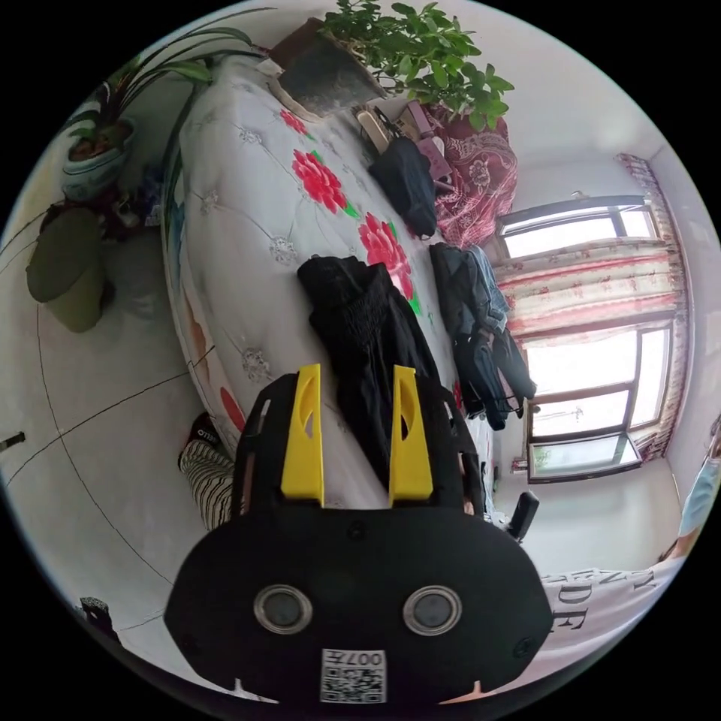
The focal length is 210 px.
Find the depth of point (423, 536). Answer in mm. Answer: 44 mm
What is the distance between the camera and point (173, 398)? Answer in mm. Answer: 597 mm
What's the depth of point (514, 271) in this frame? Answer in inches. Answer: 56 in
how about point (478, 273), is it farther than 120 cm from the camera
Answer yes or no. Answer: no
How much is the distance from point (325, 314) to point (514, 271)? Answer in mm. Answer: 1956 mm
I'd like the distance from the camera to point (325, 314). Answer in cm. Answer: 19 cm
